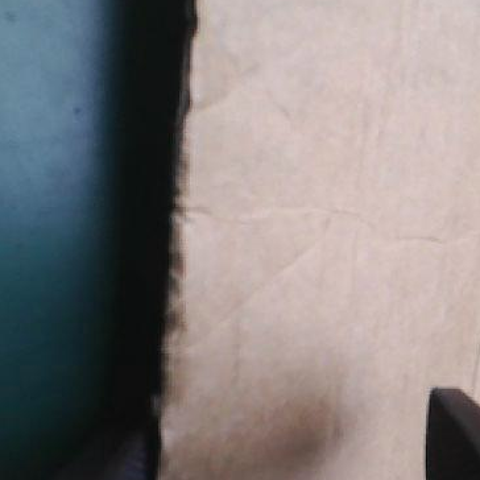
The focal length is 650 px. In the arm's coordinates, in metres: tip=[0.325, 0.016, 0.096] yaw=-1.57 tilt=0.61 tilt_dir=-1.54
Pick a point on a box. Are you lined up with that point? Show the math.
Box: at (334, 183)
Where the gripper would land if it went straight down: (272, 420)
Error right in the picture ≈ 0.016 m
Error up in the picture ≈ 0.045 m
Picture right, in the arm's axes = (cos(yaw), sin(yaw)) = (cos(-1.57), sin(-1.57)) = (0.001, -1.000)
Picture up, in the arm's axes = (-sin(yaw), cos(yaw)) = (1.000, 0.001)
Move = error right * picture right + error up * picture up = 0.016 * (0.001, -1.000) + 0.045 * (1.000, 0.001) = (0.045, -0.016) m
New position = tip + move = (0.325, 0.016) + (0.045, -0.016) = (0.370, 0.000) m
Length of the move = sqrt(0.045^2 + (-0.016)^2) = 0.048 m
Lined up (within 0.02 m)? 0.048 >= 0.02, so no
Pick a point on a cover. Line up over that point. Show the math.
Cover: at (334, 289)
Where the gripper would land if it went straight down: (272, 420)
Error right in the picture ≈ 0.016 m
Error up in the picture ≈ 0.023 m
Picture right, in the arm's axes = (cos(yaw), sin(yaw)) = (cos(-1.57), sin(-1.57)) = (0.001, -1.000)
Picture up, in the arm's axes = (-sin(yaw), cos(yaw)) = (1.000, 0.001)
Move = error right * picture right + error up * picture up = 0.016 * (0.001, -1.000) + 0.023 * (1.000, 0.001) = (0.023, -0.016) m
New position = tip + move = (0.325, 0.016) + (0.023, -0.016) = (0.348, 0.000) m
Length of the move = sqrt(0.023^2 + (-0.016)^2) = 0.028 m
Lined up before the move (within 0.02 m)? 0.028 >= 0.02, so no
